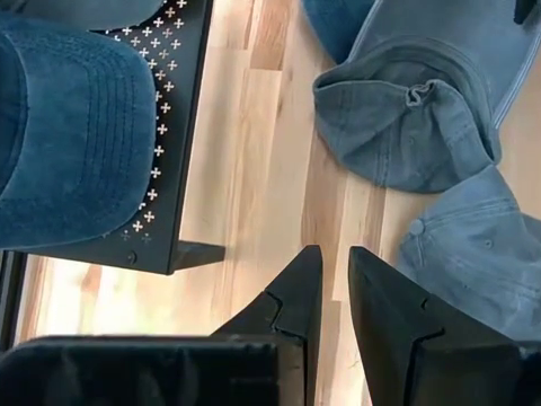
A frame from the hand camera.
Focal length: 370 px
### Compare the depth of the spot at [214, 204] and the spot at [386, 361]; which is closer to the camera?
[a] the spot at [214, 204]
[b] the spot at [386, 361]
b

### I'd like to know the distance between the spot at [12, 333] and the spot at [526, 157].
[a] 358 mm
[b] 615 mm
b

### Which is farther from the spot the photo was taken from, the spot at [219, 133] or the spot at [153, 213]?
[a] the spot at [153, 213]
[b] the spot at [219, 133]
b

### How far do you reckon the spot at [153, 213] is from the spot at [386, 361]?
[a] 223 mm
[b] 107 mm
a

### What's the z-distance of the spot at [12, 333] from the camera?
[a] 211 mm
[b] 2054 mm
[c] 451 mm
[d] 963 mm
c

